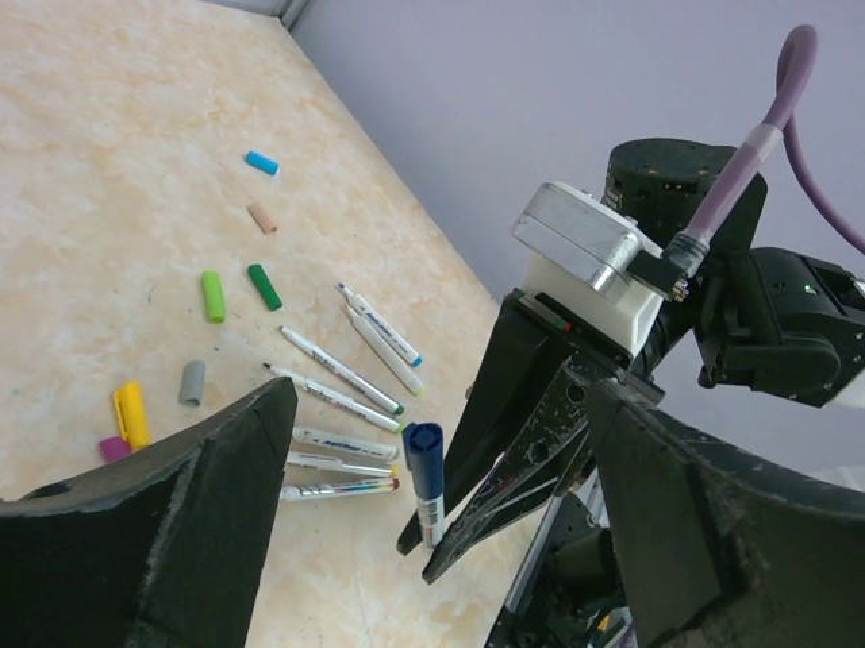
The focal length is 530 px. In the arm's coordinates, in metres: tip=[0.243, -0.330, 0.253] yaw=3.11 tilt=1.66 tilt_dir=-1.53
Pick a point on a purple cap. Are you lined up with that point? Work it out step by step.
Purple cap: at (115, 444)
Where the gripper would land if it went straight down: (161, 614)
Gap right in the image ≈ -0.060 m
Gap up in the image ≈ 0.072 m
Image right, in the arm's axes = (cos(yaw), sin(yaw)) = (cos(3.11), sin(3.11)) = (-1.000, 0.032)
Image up, in the arm's axes = (-sin(yaw), cos(yaw)) = (-0.032, -1.000)
Move = gap right × image right + gap up × image up = -0.060 × (-1.000, 0.032) + 0.072 × (-0.032, -1.000) = (0.058, -0.074) m
Target = tip + move = (0.243, -0.330) + (0.058, -0.074) = (0.301, -0.404) m
Distance to move = √(0.058² + (-0.074)²) = 0.094 m
Lined up (within 0.02 m)? 0.094 ≥ 0.02, so no
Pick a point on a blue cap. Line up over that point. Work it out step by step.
Blue cap: at (422, 438)
Where the gripper would land if it went straight down: (161, 614)
Gap right in the image ≈ 0.012 m
Gap up in the image ≈ 0.003 m
Image right, in the arm's axes = (cos(yaw), sin(yaw)) = (cos(3.11), sin(3.11)) = (-1.000, 0.032)
Image up, in the arm's axes = (-sin(yaw), cos(yaw)) = (-0.032, -1.000)
Move = gap right × image right + gap up × image up = 0.012 × (-1.000, 0.032) + 0.003 × (-0.032, -1.000) = (-0.012, -0.003) m
Target = tip + move = (0.243, -0.330) + (-0.012, -0.003) = (0.231, -0.333) m
Distance to move = √((-0.012)² + (-0.003)²) = 0.012 m
Lined up already (within 0.02 m)? 0.012 < 0.02, so yes
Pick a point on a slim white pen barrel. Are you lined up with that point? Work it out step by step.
Slim white pen barrel: at (361, 324)
Where the gripper would land if it went straight down: (161, 614)
Gap right in the image ≈ 0.080 m
Gap up in the image ≈ 0.270 m
Image right, in the arm's axes = (cos(yaw), sin(yaw)) = (cos(3.11), sin(3.11)) = (-1.000, 0.032)
Image up, in the arm's axes = (-sin(yaw), cos(yaw)) = (-0.032, -1.000)
Move = gap right × image right + gap up × image up = 0.080 × (-1.000, 0.032) + 0.270 × (-0.032, -1.000) = (-0.089, -0.267) m
Target = tip + move = (0.243, -0.330) + (-0.089, -0.267) = (0.154, -0.597) m
Distance to move = √((-0.089)² + (-0.267)²) = 0.281 m
Lined up (within 0.02 m)? 0.281 ≥ 0.02, so no
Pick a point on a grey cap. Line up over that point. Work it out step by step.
Grey cap: at (193, 371)
Where the gripper would land if it went straight down: (161, 614)
Gap right in the image ≈ -0.038 m (as if seen from straight overhead; perspective puts the point's pixel right of the landing spot)
Gap up in the image ≈ 0.141 m
Image right, in the arm's axes = (cos(yaw), sin(yaw)) = (cos(3.11), sin(3.11)) = (-1.000, 0.032)
Image up, in the arm's axes = (-sin(yaw), cos(yaw)) = (-0.032, -1.000)
Move = gap right × image right + gap up × image up = -0.038 × (-1.000, 0.032) + 0.141 × (-0.032, -1.000) = (0.033, -0.142) m
Target = tip + move = (0.243, -0.330) + (0.033, -0.142) = (0.276, -0.472) m
Distance to move = √(0.033² + (-0.142)²) = 0.146 m
Lined up already (within 0.02 m)? 0.146 ≥ 0.02, so no
